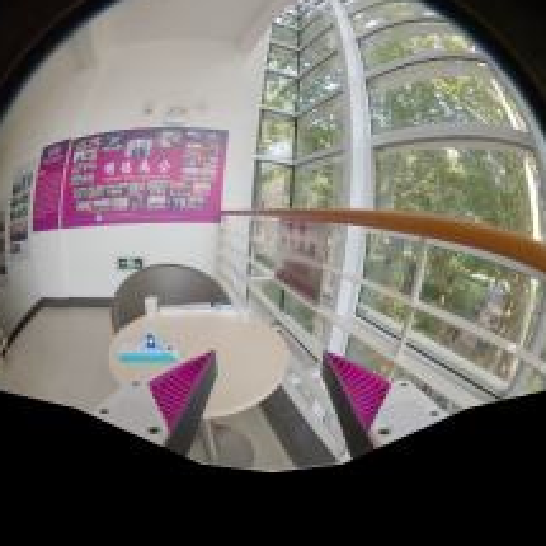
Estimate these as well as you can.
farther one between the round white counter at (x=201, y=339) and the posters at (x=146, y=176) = posters
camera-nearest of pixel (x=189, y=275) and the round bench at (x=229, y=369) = round bench at (x=229, y=369)
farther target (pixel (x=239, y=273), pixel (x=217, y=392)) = pixel (x=239, y=273)
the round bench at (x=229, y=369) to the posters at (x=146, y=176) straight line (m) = 2.5
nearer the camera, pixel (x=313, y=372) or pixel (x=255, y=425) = pixel (x=255, y=425)
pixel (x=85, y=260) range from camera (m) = 2.0
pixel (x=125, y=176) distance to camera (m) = 2.0
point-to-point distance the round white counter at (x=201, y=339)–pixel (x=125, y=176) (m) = 2.4
